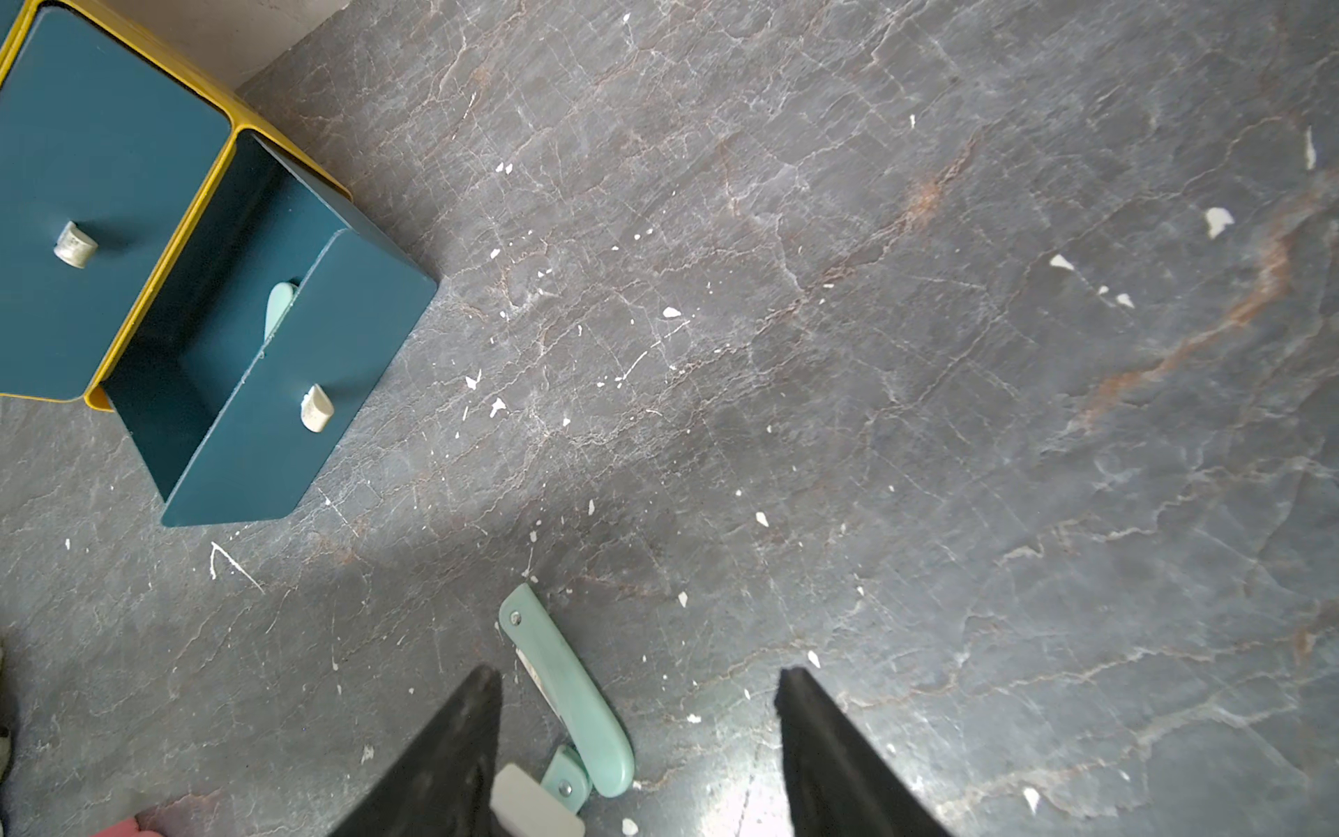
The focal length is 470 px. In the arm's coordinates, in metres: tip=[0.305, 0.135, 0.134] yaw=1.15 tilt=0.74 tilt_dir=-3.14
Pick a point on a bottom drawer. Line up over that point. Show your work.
Bottom drawer: pixel (206, 388)
Spot straight below the gripper: (743, 596)
Offset right in the image ≈ -0.389 m
Offset up in the image ≈ 0.117 m
Image right, in the arm's axes = (cos(yaw), sin(yaw)) = (cos(1.15), sin(1.15)) = (0.408, 0.913)
Image up, in the arm's axes = (-sin(yaw), cos(yaw)) = (-0.913, 0.408)
Move = offset right × image right + offset up × image up = -0.389 × (0.408, 0.913) + 0.117 × (-0.913, 0.408) = (-0.266, -0.307) m
New position = tip + move = (0.305, 0.135) + (-0.266, -0.307) = (0.039, -0.172) m
Distance to move = √((-0.266)² + (-0.307)²) = 0.406 m
Lined up before moving (within 0.02 m)? 0.406 ≥ 0.02, so no
